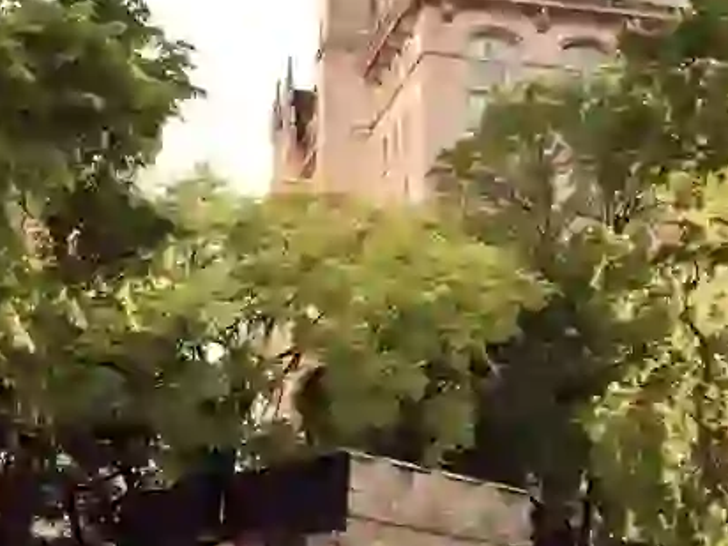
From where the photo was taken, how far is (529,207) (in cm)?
4926

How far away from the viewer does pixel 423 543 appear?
33.9 meters

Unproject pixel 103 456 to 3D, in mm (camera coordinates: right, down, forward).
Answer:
(-4950, 3528, 43444)

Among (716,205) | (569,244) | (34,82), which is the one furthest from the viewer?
(569,244)

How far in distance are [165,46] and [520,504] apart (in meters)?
9.62

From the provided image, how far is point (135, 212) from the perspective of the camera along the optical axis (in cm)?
3006

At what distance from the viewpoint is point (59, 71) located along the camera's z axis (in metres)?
28.6

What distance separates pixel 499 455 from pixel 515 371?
5.78ft

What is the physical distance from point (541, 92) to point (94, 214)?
20.7 meters

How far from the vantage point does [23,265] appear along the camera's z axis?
27570 millimetres

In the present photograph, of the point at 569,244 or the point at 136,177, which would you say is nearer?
the point at 136,177

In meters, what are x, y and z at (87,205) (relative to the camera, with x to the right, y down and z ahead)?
(-3.60, -0.88, 29.83)

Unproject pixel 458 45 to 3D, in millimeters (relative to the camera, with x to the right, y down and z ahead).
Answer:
(3189, -7696, 75097)

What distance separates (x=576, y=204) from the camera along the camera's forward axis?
1912 inches

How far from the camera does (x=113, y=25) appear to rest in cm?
3021

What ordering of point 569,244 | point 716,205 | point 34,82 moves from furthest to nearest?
point 569,244 > point 716,205 > point 34,82

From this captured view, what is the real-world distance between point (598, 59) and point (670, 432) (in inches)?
1380

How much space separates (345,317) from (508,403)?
4206mm

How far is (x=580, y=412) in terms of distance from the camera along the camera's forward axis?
44.9m

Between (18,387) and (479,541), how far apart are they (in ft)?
25.2

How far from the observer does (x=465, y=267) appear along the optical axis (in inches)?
1723

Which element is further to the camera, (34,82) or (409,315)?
(409,315)
